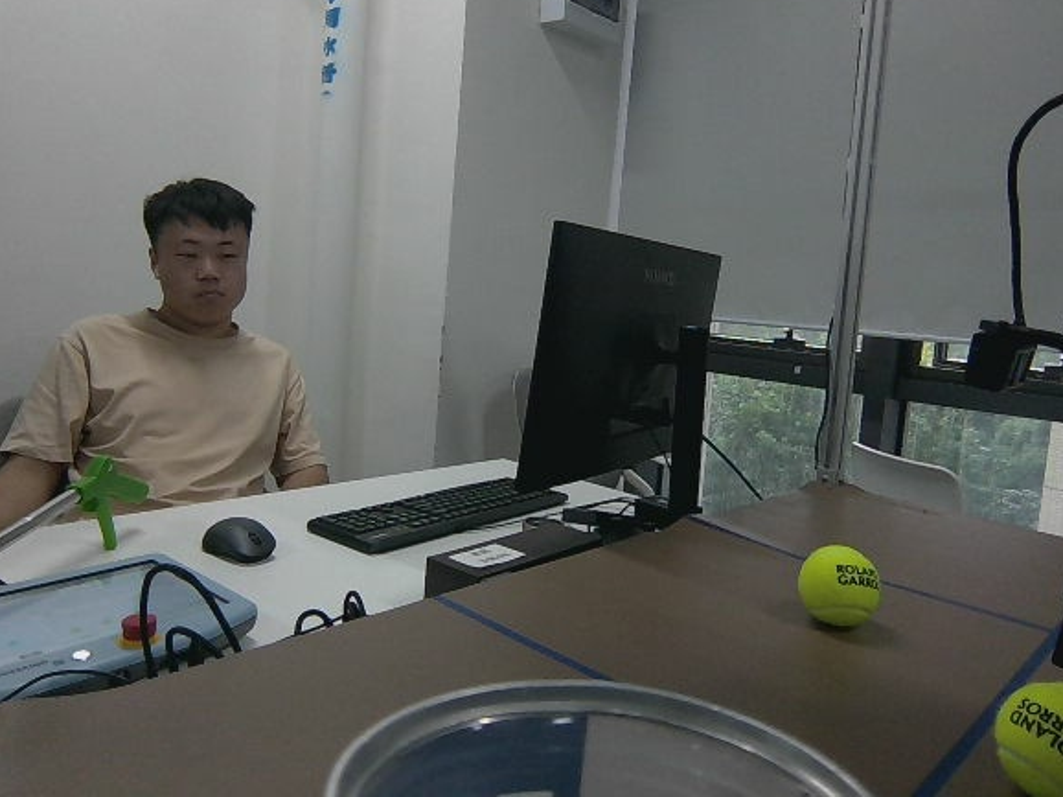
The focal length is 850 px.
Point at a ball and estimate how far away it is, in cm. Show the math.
Pixel: (837, 577)
Endpoints: (799, 586), (880, 586)
Span in the image = 880 - 799 = 81 px
True span ≈ 6.6 cm
Distance from the camera = focal length * true span / span in the image = 850 * 6.6 / 81 = 69.3 cm
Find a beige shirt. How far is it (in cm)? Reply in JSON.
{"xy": [195, 415], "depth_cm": 159.9}
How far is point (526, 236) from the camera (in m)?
2.584
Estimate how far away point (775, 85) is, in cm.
252.5
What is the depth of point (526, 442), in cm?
97.3
